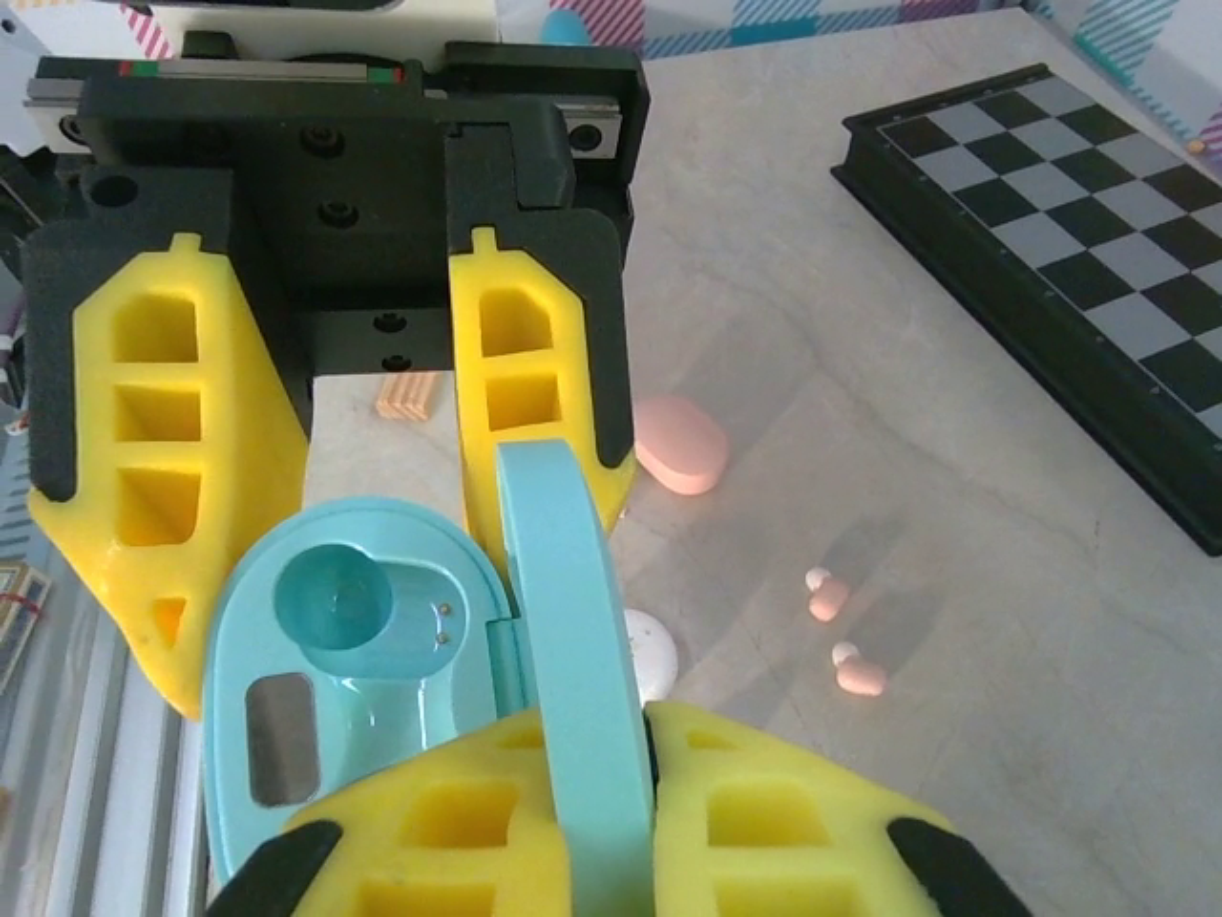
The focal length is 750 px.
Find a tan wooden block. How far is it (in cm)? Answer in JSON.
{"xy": [403, 398], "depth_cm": 43.7}
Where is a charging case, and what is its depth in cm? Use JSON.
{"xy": [365, 669], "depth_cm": 9.6}
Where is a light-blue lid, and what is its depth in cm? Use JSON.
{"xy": [568, 629], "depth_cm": 6.5}
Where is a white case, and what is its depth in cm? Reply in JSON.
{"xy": [653, 652], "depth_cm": 33.9}
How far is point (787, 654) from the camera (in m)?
0.36
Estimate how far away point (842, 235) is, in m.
0.52
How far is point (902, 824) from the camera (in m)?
0.06
